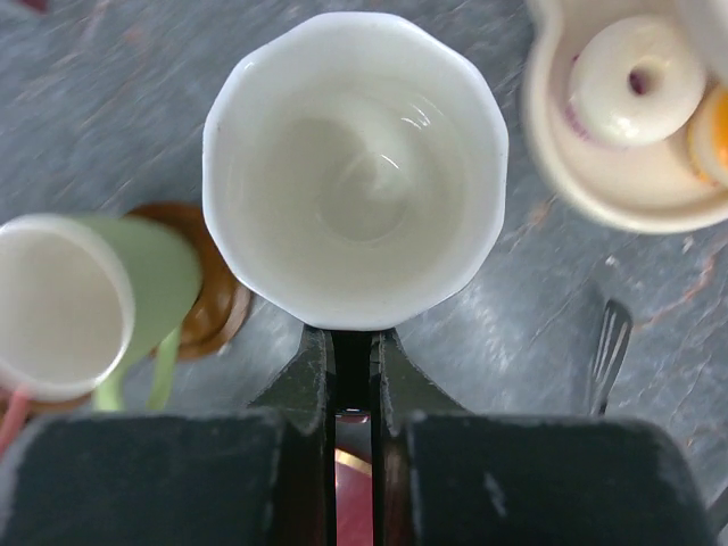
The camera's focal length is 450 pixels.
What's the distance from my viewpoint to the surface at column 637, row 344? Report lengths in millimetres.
Approximately 293 millimetres
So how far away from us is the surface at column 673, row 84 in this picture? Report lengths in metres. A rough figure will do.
Approximately 0.24 metres
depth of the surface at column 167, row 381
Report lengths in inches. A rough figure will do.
Approximately 11 inches
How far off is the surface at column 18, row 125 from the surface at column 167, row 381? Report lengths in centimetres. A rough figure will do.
Approximately 21 centimetres
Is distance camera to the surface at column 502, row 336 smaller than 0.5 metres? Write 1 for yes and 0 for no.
1
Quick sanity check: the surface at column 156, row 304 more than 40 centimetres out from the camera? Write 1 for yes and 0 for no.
0
